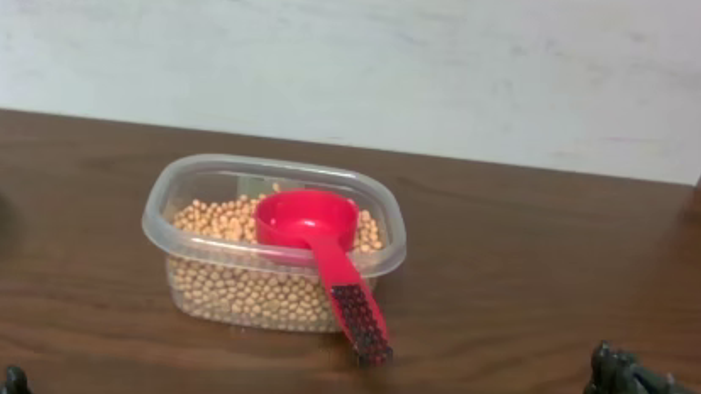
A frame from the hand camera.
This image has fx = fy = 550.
**Check whether the surface at (2, 318) lies at a greater depth than the surface at (407, 19). Answer yes or no.**
No

**Estimate the true distance between the surface at (144, 376) and the surface at (339, 388). Reply in plain English.**
In the real scene, the surface at (144, 376) and the surface at (339, 388) are separated by 0.110 m, point to point.

**How far off is the surface at (2, 318) from the surface at (390, 333)? Reply in plain English.**
The estimated distance from the surface at (2, 318) to the surface at (390, 333) is 0.241 m.

**Range to the surface at (300, 278)? Reply in plain English.**
Along the camera's viewing axis, the surface at (300, 278) is 0.313 m out.

**Depth to the surface at (144, 376), please. Reply in plain English.**
The distance from the camera to the surface at (144, 376) is 0.292 m.

**Guess how far the surface at (652, 21) is from the lens. Reply in plain English.**
The surface at (652, 21) has a depth from the camera of 0.597 m.

**Distance of the surface at (300, 278) relative to the surface at (652, 21)? Reply in plain English.**
The distance separating the surface at (652, 21) and the surface at (300, 278) is roughly 0.494 m.

**Is the surface at (390, 333) at a shallower depth than the surface at (339, 388)? Answer yes or no.**
No

